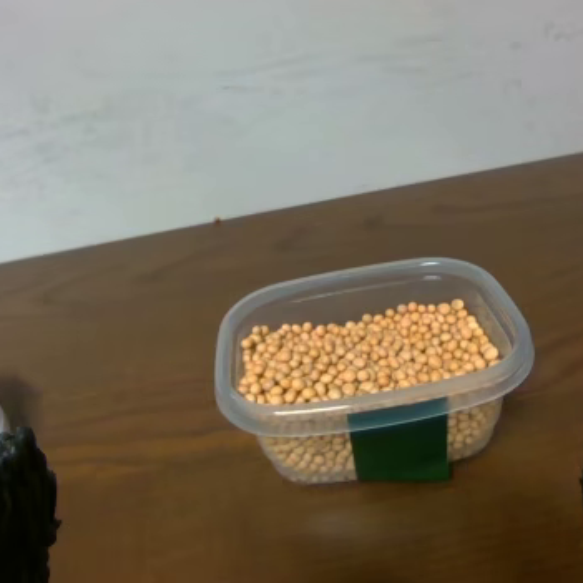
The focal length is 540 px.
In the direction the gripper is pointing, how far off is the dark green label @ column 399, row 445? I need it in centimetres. 13.4
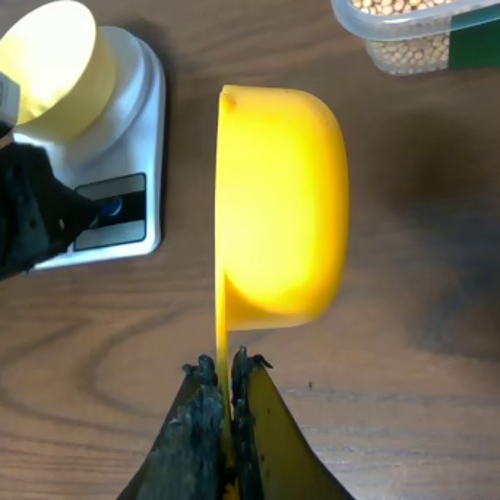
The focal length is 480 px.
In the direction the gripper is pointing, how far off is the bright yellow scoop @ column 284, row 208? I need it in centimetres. 1.9
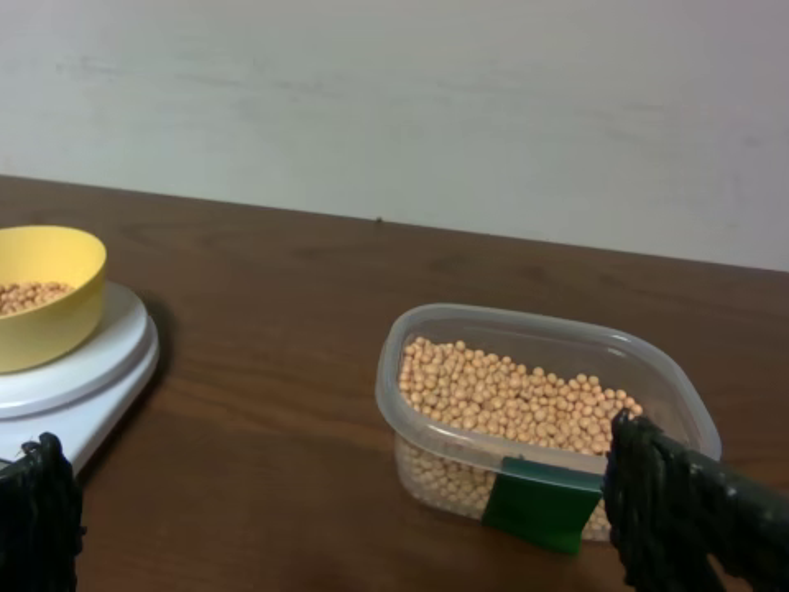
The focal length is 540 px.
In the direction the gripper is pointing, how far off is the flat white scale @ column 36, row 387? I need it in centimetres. 17.8
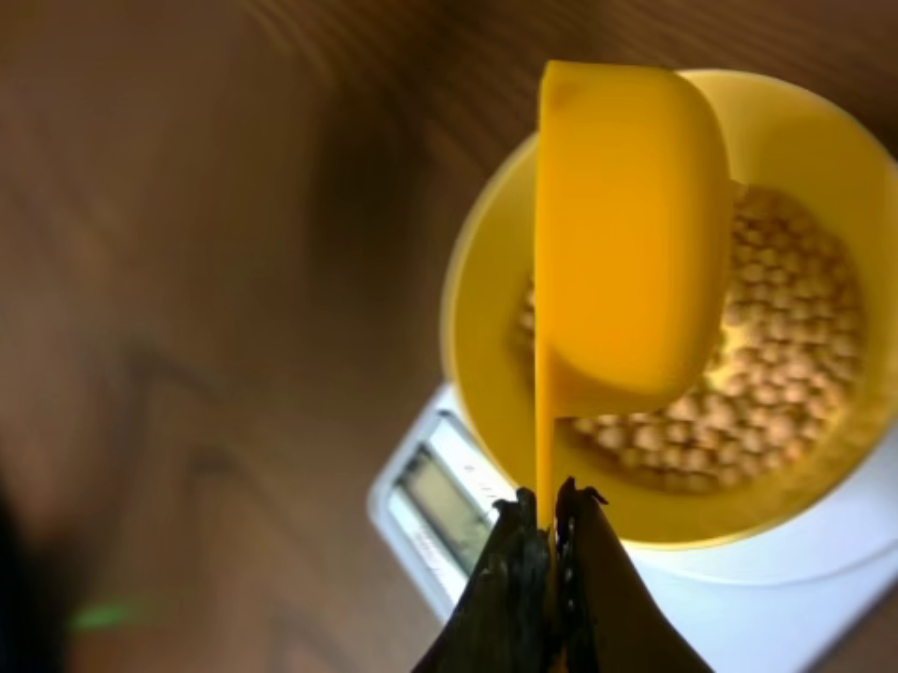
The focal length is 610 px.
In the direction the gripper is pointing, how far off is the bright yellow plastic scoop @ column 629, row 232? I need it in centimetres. 2.1
